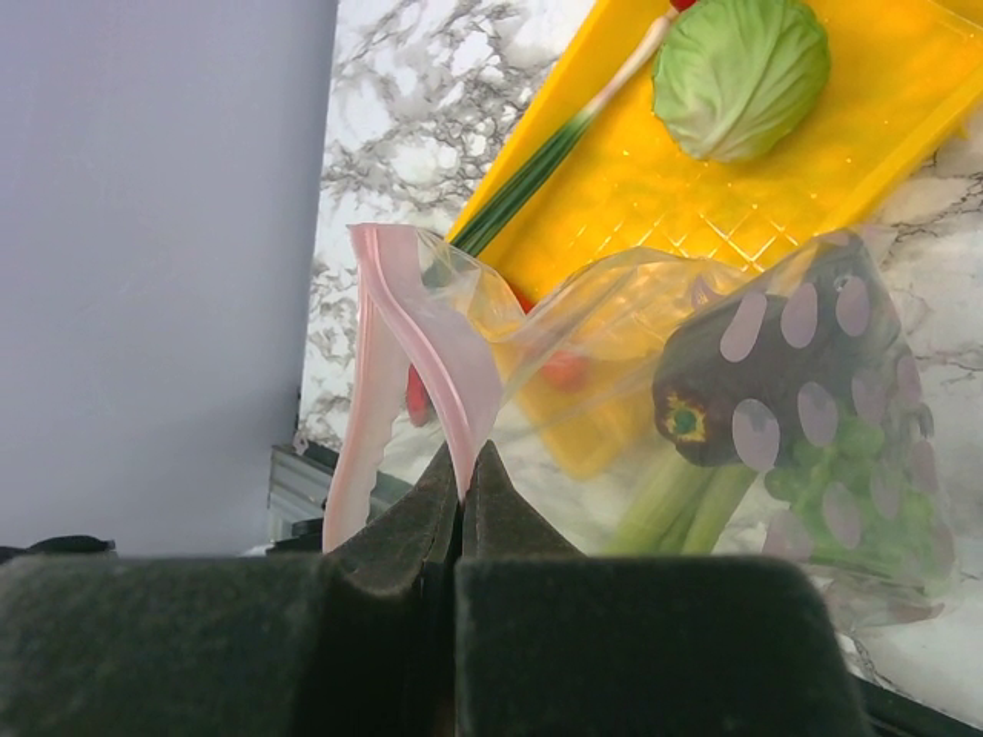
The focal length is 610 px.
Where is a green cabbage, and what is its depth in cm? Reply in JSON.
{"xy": [742, 65], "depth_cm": 33.6}
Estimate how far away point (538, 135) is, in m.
0.484
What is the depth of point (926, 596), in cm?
33.8
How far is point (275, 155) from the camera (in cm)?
80.2
